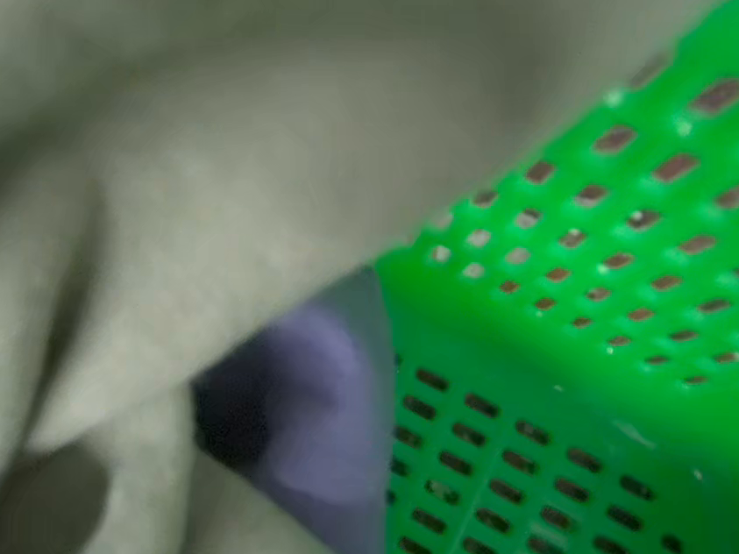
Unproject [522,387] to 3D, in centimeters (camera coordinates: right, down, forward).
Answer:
(3.1, 2.3, 14.0)

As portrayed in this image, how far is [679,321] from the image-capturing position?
0.112m

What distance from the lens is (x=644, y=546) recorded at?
0.452 feet

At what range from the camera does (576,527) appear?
0.452ft

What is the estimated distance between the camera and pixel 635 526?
0.140m

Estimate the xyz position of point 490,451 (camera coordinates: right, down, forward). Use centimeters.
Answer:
(2.4, 3.6, 13.8)

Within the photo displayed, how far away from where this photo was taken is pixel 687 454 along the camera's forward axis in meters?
0.136

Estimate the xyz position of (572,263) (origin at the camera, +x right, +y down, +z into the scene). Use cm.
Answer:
(3.3, -0.2, 11.3)

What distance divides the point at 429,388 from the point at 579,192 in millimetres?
54

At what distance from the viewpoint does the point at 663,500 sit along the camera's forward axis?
0.457ft

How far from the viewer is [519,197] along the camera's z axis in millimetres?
108

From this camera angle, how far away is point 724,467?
0.436 feet

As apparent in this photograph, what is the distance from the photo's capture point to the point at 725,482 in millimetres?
135
